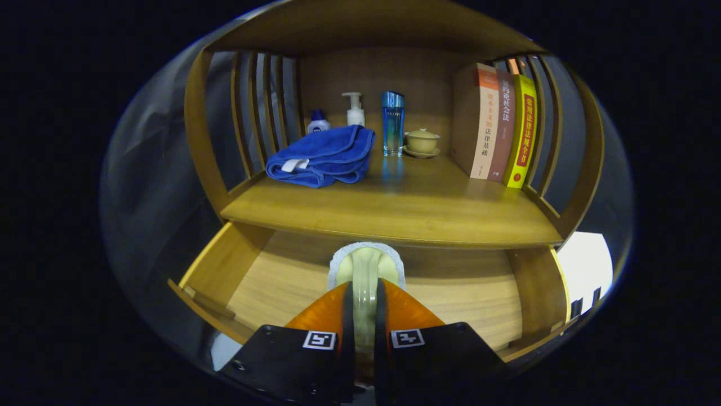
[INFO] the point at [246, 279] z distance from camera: 0.267m
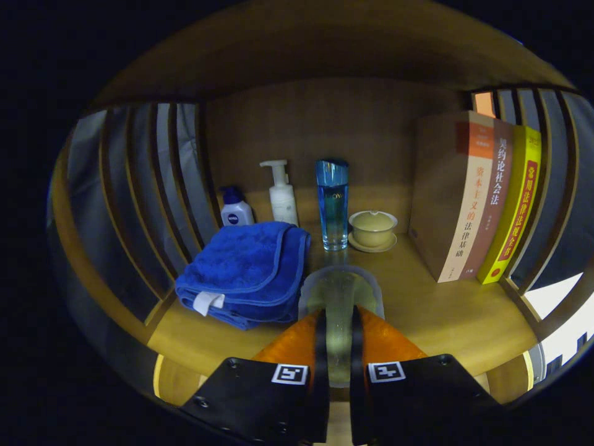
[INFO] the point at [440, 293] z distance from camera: 0.229m
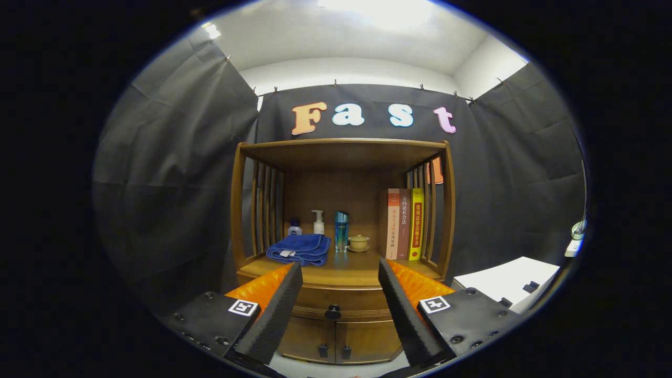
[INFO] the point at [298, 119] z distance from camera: 1.316m
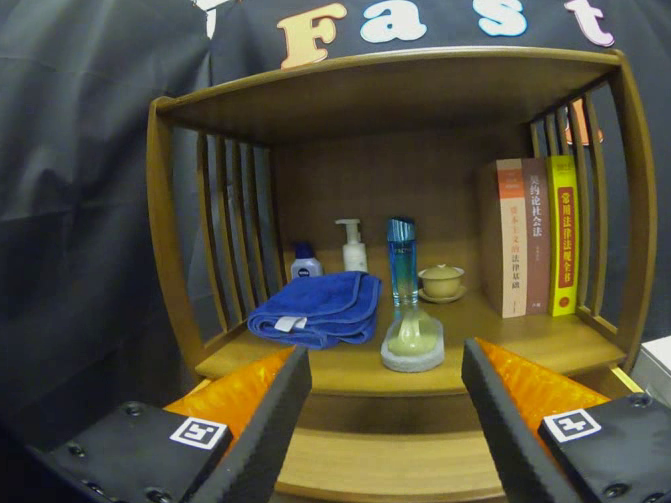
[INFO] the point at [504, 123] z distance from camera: 0.558m
